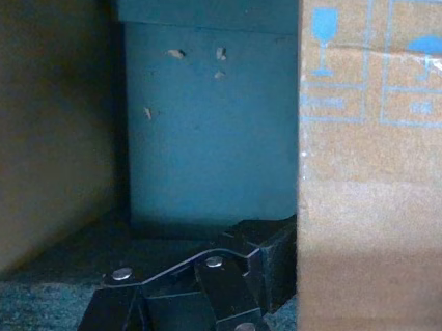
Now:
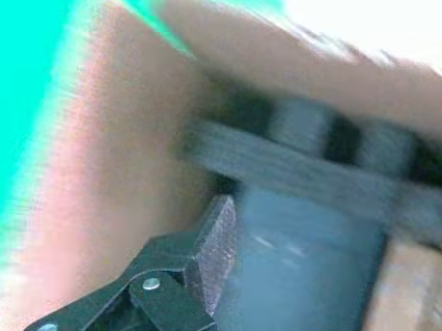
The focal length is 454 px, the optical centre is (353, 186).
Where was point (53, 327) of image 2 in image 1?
on the gripper
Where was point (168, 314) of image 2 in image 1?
on the gripper
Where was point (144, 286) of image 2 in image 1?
on the gripper
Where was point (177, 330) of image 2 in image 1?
on the gripper
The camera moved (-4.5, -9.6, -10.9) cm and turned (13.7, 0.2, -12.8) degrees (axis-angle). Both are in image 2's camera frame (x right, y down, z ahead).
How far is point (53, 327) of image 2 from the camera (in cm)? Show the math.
Same point in image 1: it moves with the camera, so can't triangulate
Depth ≈ 8.9 cm
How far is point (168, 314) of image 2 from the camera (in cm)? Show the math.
Same point in image 1: it moves with the camera, so can't triangulate
Depth ≈ 9.1 cm
